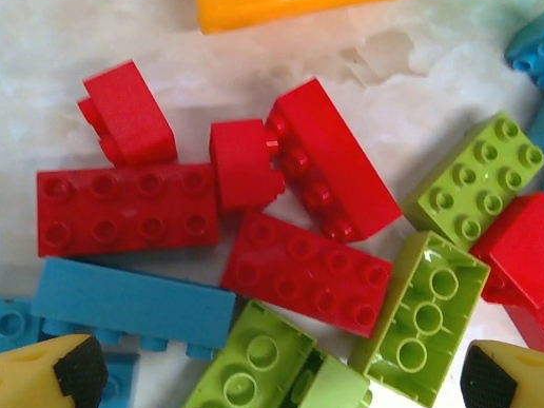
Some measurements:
Distance from camera to the blue brick seen at (133,303): does it exceed 9cm?
Answer:
Yes.
Could you figure out which of point (205,122) and point (503,7) is farther away? Answer in a sentence.
Answer:
For point (205,122) versus point (503,7), the deeper object is point (503,7).
distance camera point (387,98)
Answer in a sentence.
Answer:
Looking through the camera, point (387,98) is about 20.0cm away.
Please compare point (413,66) and point (405,389) and say which is nearer to the camera. Answer in a sentence.
Answer:
Weighing point (413,66) against point (405,389) for camera distance, the nearer is point (405,389).
